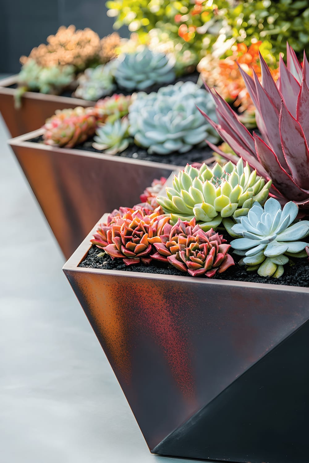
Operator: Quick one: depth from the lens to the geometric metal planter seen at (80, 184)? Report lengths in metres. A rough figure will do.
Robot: 1.45
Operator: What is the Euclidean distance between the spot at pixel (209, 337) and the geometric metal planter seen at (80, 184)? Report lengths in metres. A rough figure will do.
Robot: 0.56
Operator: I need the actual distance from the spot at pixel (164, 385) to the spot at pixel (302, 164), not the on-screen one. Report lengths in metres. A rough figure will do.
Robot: 0.38
